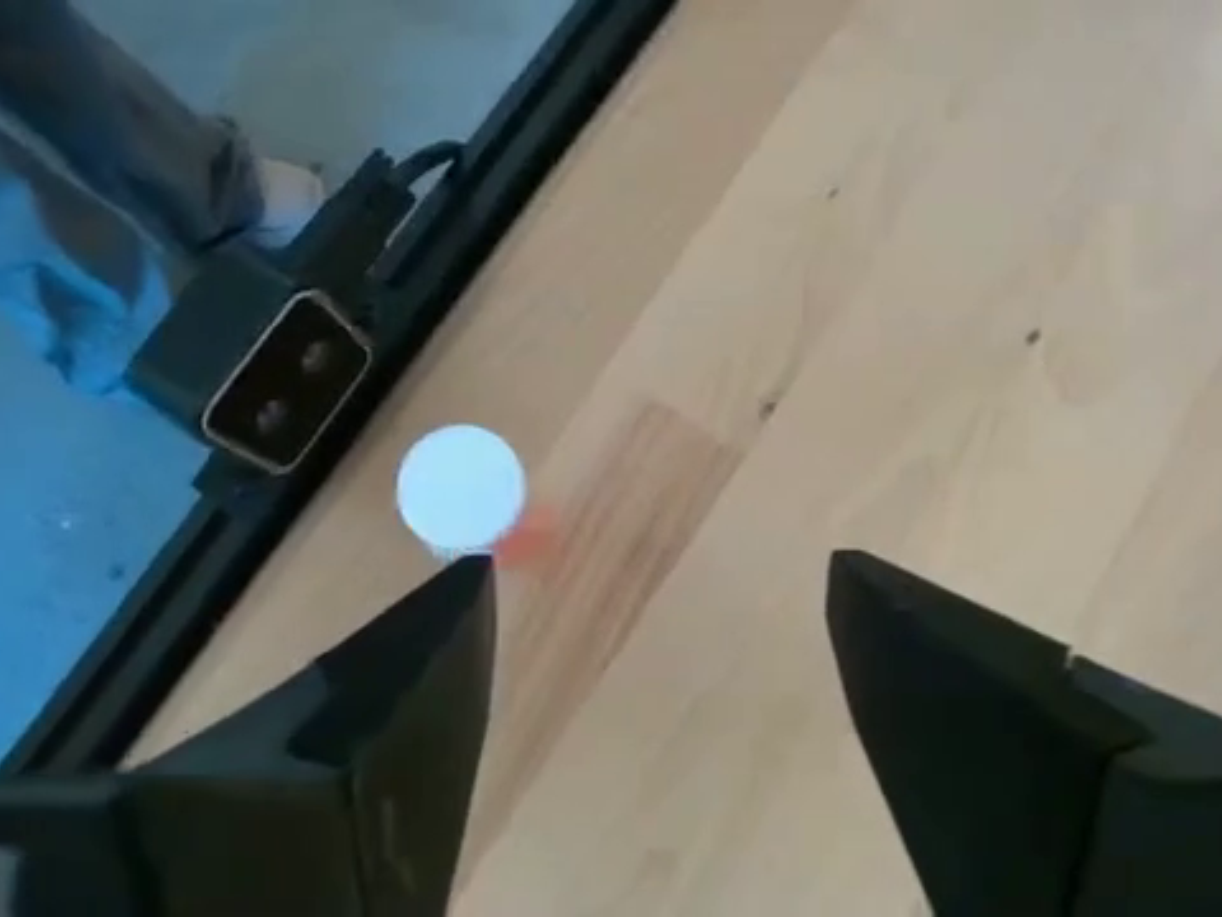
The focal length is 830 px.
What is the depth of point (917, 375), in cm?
22.7
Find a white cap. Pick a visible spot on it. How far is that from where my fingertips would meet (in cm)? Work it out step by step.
Where the fingertips would meet: pixel (674, 599), depth ~ 10.9 cm
White cap: pixel (462, 480), depth ~ 17.2 cm
Ahead = object depth - fingertip depth = 17.2 - 10.9 = 6.3 cm
Right of the fingertips ~ -3.8 cm
Down from the fingertips ~ -1.4 cm
Total distance = sqrt(ahead**2 + right**2 + down**2) = sqrt(6.3**2 + (-3.8)**2 + (-1.4)**2) = 7.5 cm
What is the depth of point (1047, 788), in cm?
6.6
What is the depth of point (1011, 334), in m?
0.227
